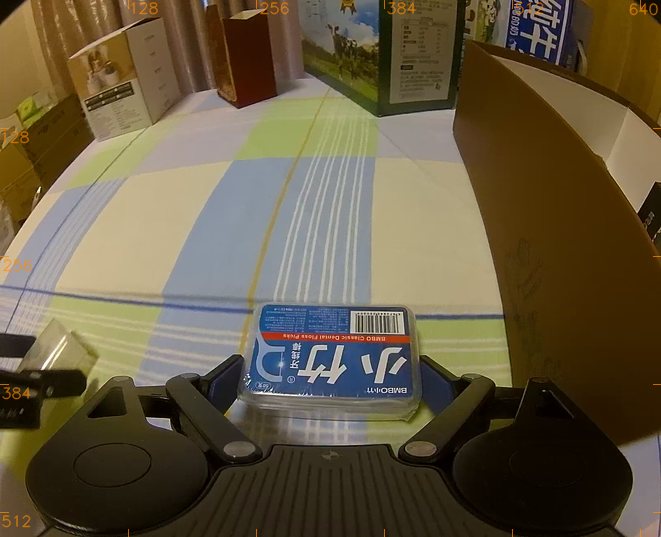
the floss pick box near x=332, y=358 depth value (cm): 12.5
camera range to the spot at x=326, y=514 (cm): 4.0
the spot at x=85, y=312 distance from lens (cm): 19.2
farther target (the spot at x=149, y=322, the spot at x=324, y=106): spot at x=324, y=106
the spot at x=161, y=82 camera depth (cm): 38.2
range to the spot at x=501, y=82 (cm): 15.5
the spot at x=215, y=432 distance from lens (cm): 6.4
